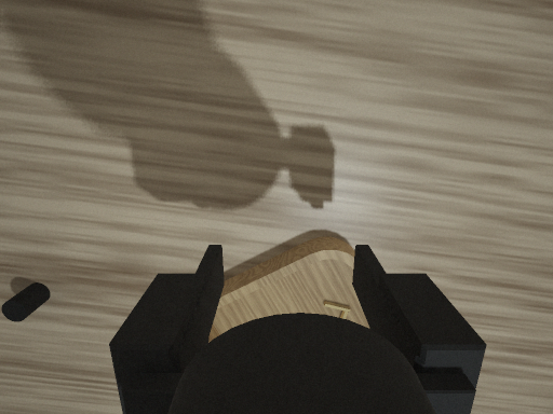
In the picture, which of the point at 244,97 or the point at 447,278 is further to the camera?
the point at 447,278

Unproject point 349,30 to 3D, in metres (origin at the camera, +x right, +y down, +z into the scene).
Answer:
(0.042, -0.101, 0.185)

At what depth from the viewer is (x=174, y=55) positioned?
0.622ft

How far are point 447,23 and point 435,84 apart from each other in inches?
1.29

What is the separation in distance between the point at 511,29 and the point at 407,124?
0.243 ft

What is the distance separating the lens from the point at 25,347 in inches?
9.88

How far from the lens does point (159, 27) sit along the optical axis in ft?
0.608

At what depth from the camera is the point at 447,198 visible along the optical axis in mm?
213

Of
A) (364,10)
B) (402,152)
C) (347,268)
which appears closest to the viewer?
(364,10)

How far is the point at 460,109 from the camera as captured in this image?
19.7cm

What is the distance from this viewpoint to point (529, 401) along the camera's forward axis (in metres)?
0.261

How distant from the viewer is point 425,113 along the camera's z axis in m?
0.198

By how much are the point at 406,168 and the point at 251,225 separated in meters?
0.108

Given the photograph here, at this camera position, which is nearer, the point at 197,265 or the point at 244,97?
the point at 244,97

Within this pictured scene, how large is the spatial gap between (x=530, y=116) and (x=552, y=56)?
1.34 inches

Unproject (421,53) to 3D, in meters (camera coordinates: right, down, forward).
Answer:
(0.084, -0.089, 0.188)

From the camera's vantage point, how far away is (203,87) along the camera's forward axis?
195 millimetres
